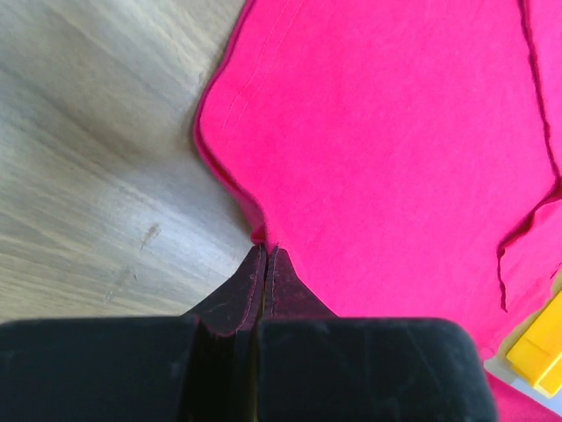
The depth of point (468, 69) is 24.8 cm.
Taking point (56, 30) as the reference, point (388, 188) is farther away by 13.3 cm.
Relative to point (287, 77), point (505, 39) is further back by 7.1 cm.
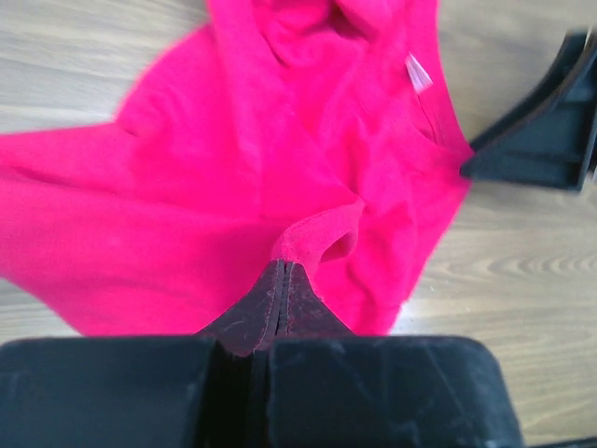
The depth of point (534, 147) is 26.0 cm.
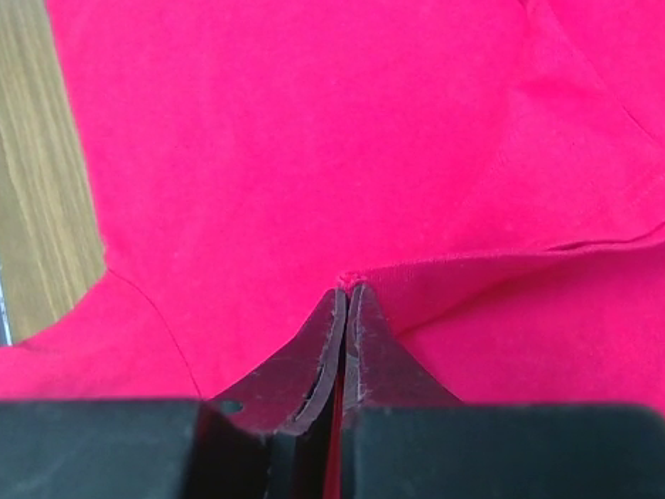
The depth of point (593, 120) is 23.1 cm.
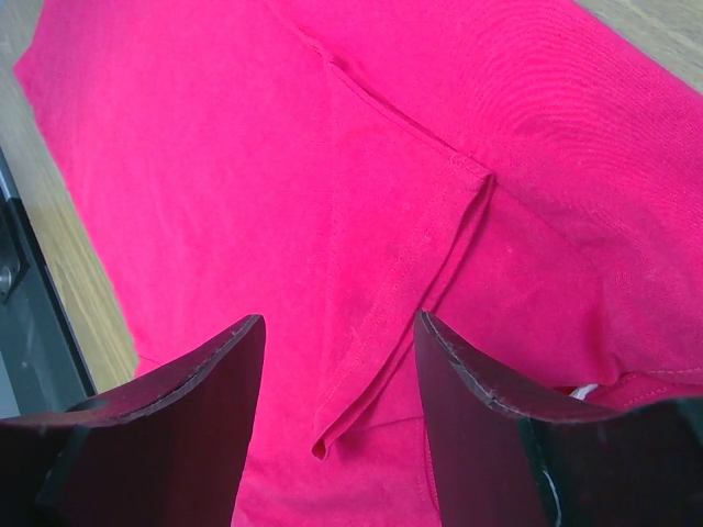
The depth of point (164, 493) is 7.2 cm.
